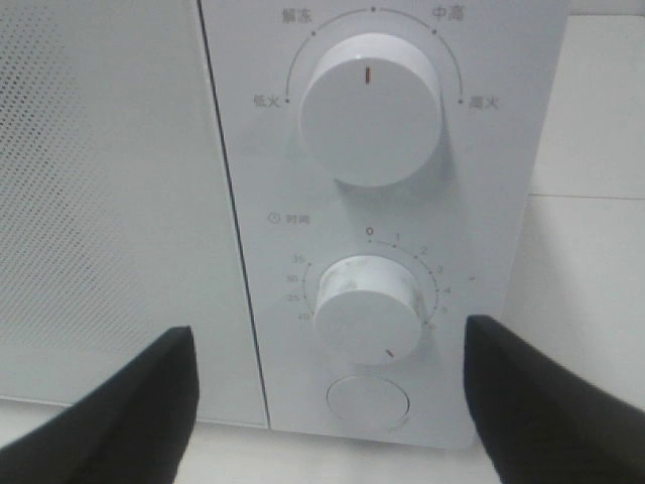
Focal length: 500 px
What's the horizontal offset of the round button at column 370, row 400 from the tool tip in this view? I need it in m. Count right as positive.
0.022
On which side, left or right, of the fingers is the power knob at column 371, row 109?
right
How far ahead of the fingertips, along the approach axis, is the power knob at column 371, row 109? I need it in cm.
2.6
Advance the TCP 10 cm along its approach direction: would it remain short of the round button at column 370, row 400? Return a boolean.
False
